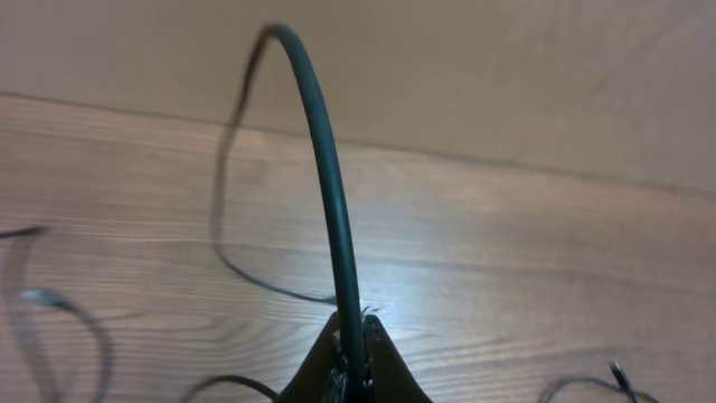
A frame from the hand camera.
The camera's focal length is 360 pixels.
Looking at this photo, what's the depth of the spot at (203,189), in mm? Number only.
474

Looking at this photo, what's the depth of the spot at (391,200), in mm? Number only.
514

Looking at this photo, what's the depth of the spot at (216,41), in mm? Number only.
372

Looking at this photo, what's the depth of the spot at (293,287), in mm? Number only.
450

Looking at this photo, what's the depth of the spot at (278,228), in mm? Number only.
473

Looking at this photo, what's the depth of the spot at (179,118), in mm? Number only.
500

